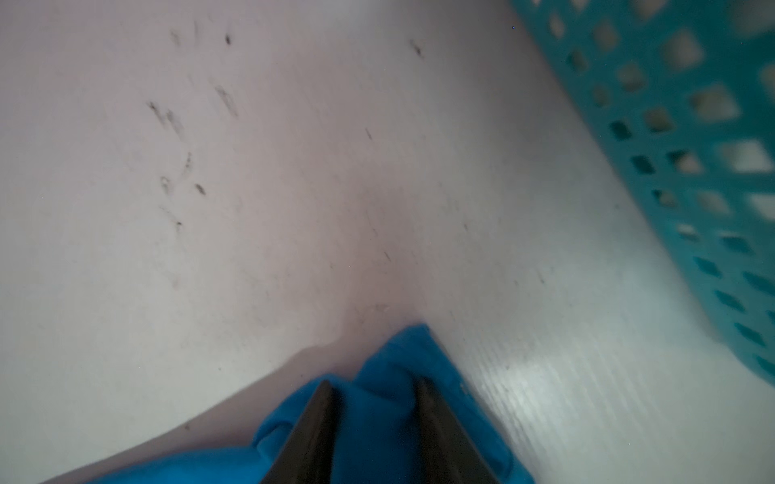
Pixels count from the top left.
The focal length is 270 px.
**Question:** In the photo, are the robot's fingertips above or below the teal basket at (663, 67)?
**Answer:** Below.

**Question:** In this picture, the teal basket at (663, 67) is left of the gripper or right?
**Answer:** Right.

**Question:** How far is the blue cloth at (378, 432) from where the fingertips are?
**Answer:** 1.0 cm.

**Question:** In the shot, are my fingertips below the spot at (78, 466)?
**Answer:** No.

